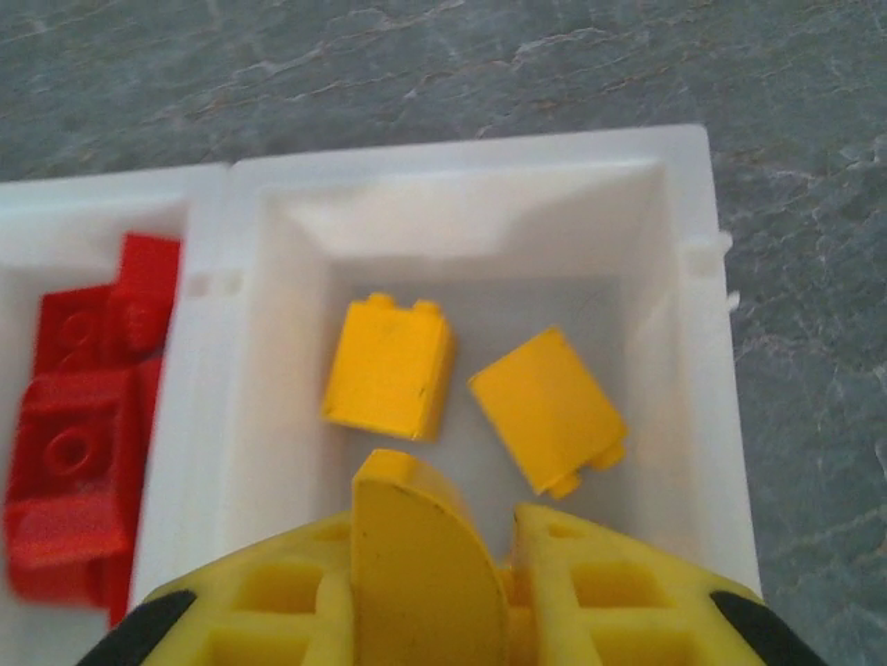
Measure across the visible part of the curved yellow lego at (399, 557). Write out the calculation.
True size ≈ 1.7 cm
Opposite edges: (351, 557), (489, 557)
Apparent size = 489 − 351 = 138 px
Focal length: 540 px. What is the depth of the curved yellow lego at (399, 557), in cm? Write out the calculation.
Depth = focal length × true size ÷ apparent size = 540 × 1.7 ÷ 138 = 6.7 cm
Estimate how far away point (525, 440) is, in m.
0.16
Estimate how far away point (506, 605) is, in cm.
6.8
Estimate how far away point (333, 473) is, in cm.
18.6
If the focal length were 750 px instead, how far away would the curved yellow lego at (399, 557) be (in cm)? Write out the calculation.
Depth = focal length × true size ÷ apparent size = 750 × 1.7 ÷ 138 = 9.2 cm
